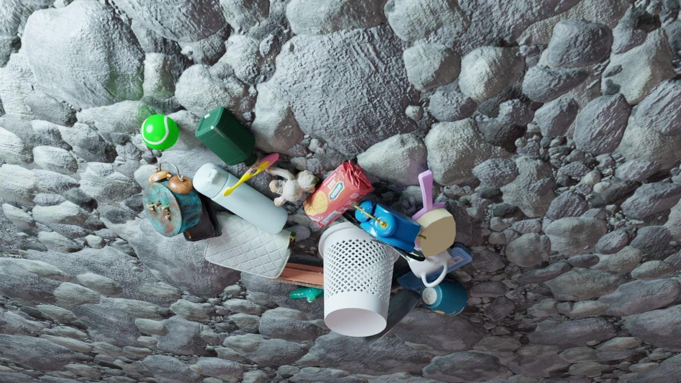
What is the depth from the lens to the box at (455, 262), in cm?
119.9
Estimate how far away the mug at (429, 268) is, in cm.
111.1
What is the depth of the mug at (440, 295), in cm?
122.1
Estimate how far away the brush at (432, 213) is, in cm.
100.7
